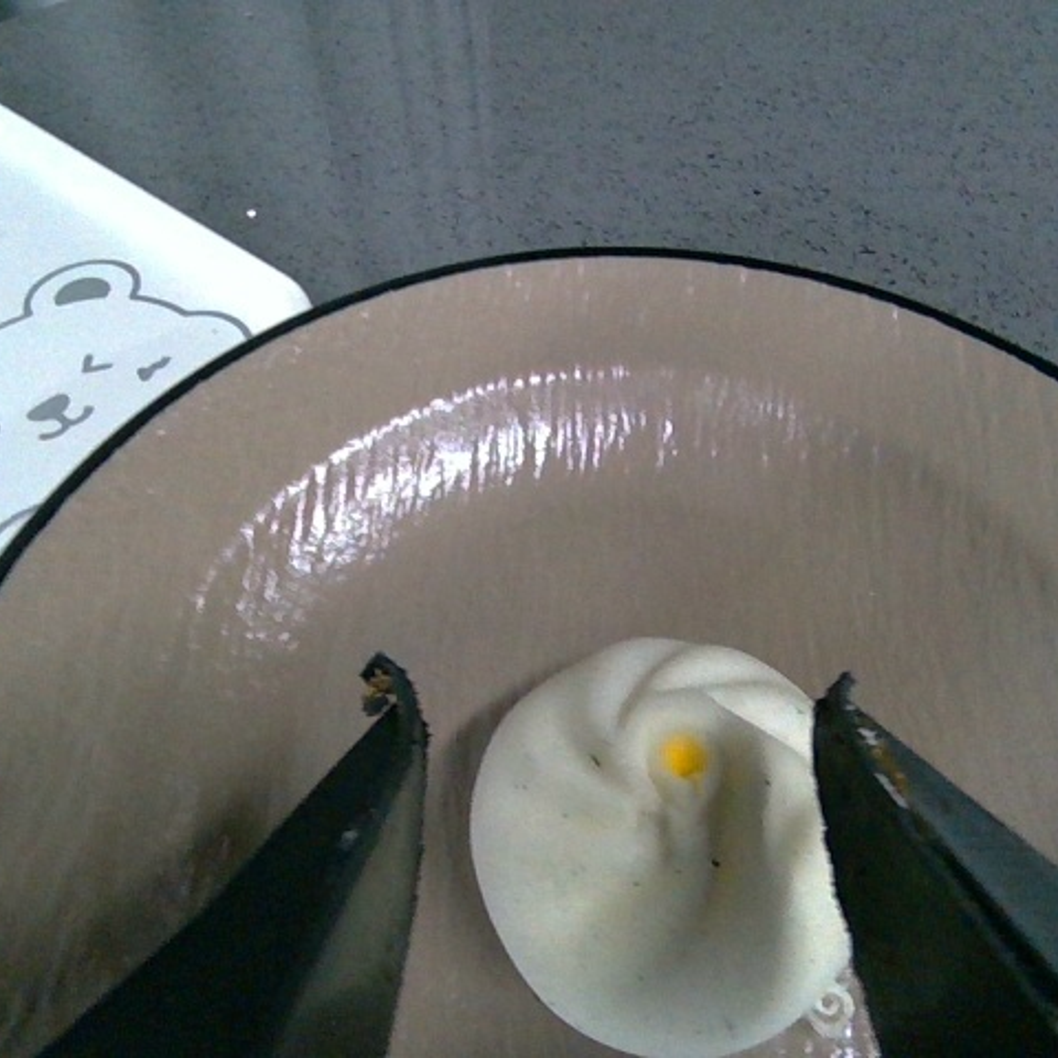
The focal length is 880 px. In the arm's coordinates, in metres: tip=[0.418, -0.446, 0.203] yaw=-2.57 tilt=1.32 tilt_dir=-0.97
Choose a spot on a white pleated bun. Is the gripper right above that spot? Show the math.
White pleated bun: pixel (664, 847)
Going straight down, the gripper lands at: (609, 798)
Gap right in the picture: about 0.006 m
Gap up in the picture: about -0.007 m
Picture right, in the arm's axes = (cos(yaw), sin(yaw)) = (cos(-2.57), sin(-2.57)) = (-0.841, -0.541)
Picture up, in the arm's axes = (-sin(yaw), cos(yaw)) = (0.541, -0.841)
Move = gap right * picture right + gap up * picture up = 0.006 * (-0.841, -0.541) + (-0.007) * (0.541, -0.841) = (-0.009, 0.003) m
Target = tip + move = (0.418, -0.446) + (-0.009, 0.003) = (0.409, -0.443) m
Distance to move = sqrt((-0.009)^2 + 0.003^2) = 0.009 m
Lined up (within 0.02 m)? 0.009 < 0.02, so yes
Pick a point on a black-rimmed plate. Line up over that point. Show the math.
Black-rimmed plate: pixel (708, 488)
Going straight down, the gripper lands at: (609, 798)
Gap right in the picture: about 0.026 m
Gap up in the picture: about 0.082 m
Picture right, in the arm's axes = (cos(yaw), sin(yaw)) = (cos(-2.57), sin(-2.57)) = (-0.841, -0.541)
Picture up, in the arm's axes = (-sin(yaw), cos(yaw)) = (0.541, -0.841)
Move = gap right * picture right + gap up * picture up = 0.026 * (-0.841, -0.541) + 0.082 * (0.541, -0.841) = (0.022, -0.083) m
Target = tip + move = (0.418, -0.446) + (0.022, -0.083) = (0.440, -0.529) m
Distance to move = sqrt(0.022^2 + (-0.083)^2) = 0.086 m
Lined up to begin with (within 0.02 m)? 0.086 >= 0.02, so no
